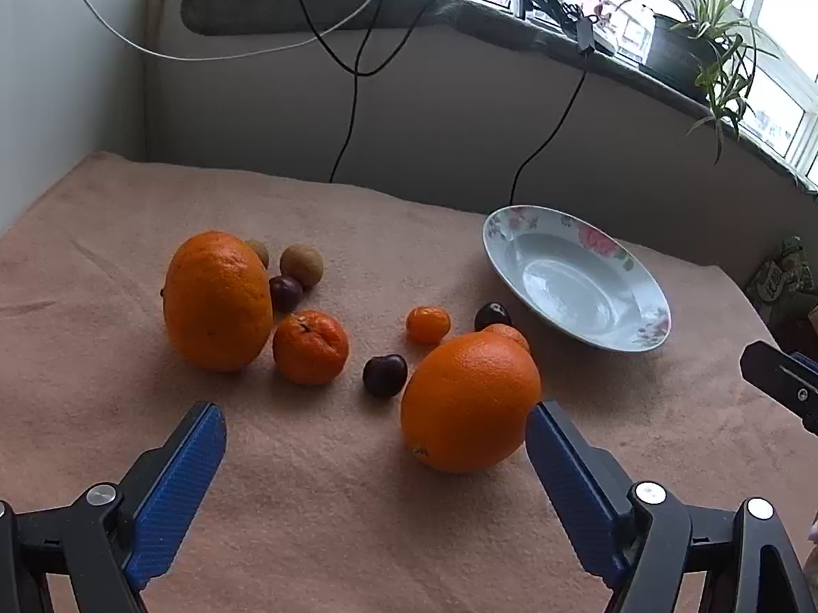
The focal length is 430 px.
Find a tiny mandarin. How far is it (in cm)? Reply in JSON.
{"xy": [428, 324], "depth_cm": 26.0}
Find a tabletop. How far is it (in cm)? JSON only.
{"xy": [37, 418], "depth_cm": 16.3}
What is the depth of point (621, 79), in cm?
44.5
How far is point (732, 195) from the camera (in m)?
0.56
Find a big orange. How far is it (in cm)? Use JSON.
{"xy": [218, 300], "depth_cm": 18.6}
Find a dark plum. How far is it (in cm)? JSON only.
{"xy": [385, 375], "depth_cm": 22.5}
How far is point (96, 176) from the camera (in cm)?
32.9
